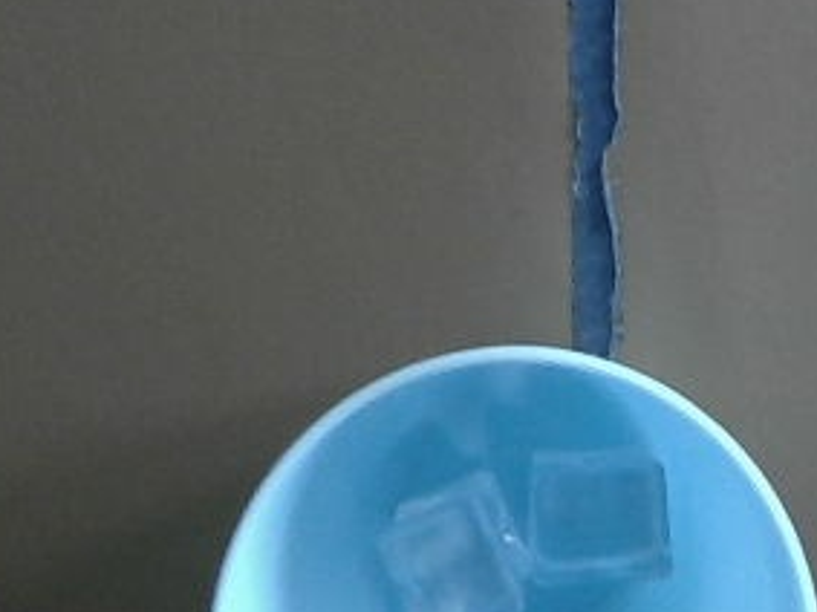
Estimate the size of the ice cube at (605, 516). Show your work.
Physical size ≈ 2.5 cm
Edges: (529, 516), (665, 516)
Size in the image = 665 − 529 = 136 px
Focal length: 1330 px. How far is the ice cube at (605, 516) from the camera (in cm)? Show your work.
Distance from the camera = focal length × physical size ÷ size in the image = 1330 × 2.5 ÷ 136 = 24.4 cm
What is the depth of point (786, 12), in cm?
25.7
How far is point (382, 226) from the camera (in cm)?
25.4
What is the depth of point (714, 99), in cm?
25.6
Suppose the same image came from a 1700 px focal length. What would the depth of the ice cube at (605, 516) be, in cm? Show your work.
Distance from the camera = focal length × physical size ÷ size in the image = 1700 × 2.5 ÷ 136 = 31.2 cm
